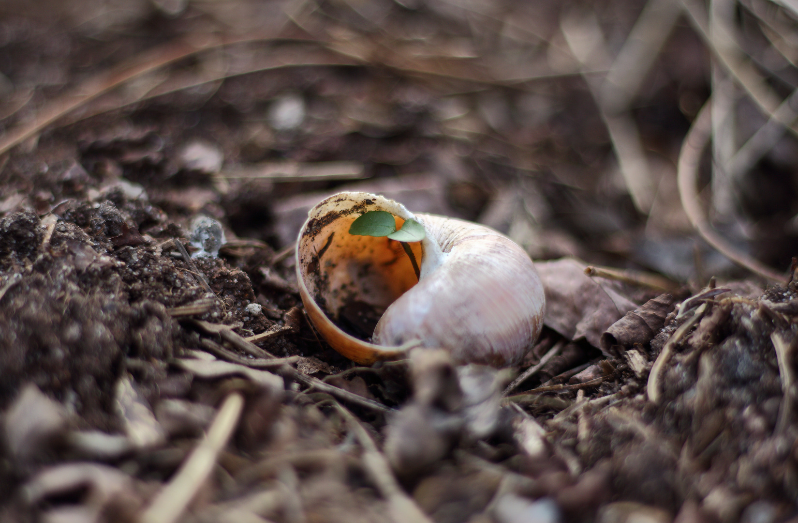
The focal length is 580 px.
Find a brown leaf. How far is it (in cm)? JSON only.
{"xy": [581, 300], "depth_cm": 9.1}
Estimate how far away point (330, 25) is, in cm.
17.0
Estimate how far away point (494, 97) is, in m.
0.163
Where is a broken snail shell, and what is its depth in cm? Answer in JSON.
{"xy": [428, 307], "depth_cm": 7.0}
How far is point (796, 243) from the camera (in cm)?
11.7
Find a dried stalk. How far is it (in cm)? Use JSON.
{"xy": [693, 203], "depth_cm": 12.6}
